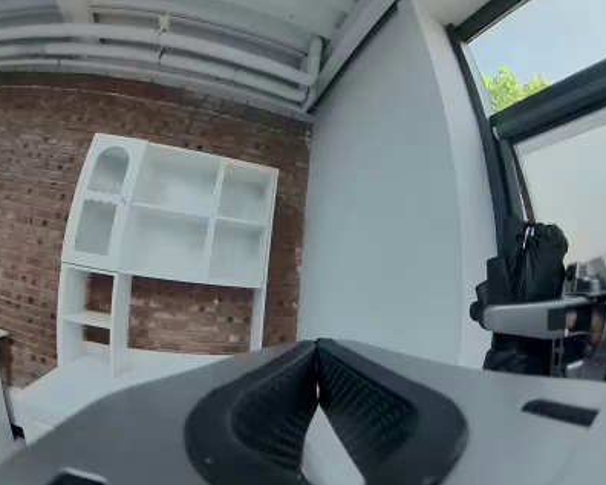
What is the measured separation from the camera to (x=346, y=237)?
1.08 meters

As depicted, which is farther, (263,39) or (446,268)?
(263,39)

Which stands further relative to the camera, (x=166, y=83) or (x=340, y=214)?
(x=166, y=83)

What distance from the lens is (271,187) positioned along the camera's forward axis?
4.029 ft

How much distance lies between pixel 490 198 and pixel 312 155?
125.4cm

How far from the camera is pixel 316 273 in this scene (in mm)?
1336

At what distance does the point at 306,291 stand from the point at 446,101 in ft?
3.99

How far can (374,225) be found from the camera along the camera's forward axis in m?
0.89

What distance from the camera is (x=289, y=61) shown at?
1426mm

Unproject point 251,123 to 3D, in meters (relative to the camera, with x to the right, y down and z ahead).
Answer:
(-0.383, -0.873, 1.544)

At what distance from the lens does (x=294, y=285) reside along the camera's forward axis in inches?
60.66

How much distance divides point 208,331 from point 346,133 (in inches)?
55.08

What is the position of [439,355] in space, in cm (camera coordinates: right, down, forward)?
(36.8, 31.6, 54.6)

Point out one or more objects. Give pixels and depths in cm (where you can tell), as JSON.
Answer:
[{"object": "cabinet", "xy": [162, 239], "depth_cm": 119.3}, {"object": "umbrella", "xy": [537, 273]}]

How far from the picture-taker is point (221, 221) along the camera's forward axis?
1.15 meters

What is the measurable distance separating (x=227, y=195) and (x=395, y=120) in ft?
3.34

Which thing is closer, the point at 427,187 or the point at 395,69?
the point at 427,187

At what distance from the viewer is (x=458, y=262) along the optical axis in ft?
1.75
